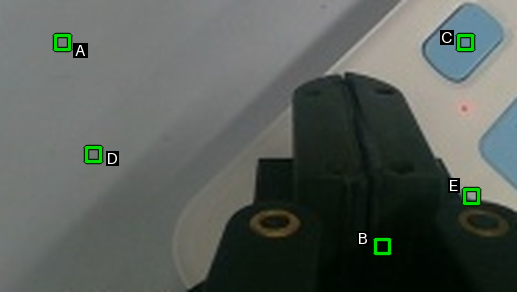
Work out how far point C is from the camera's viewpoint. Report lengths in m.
0.125 m.
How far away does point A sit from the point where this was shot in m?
0.154 m.
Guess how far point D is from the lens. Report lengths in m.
0.148 m.
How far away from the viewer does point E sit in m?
0.117 m.
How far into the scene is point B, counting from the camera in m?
0.080 m.
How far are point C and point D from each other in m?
0.090 m.
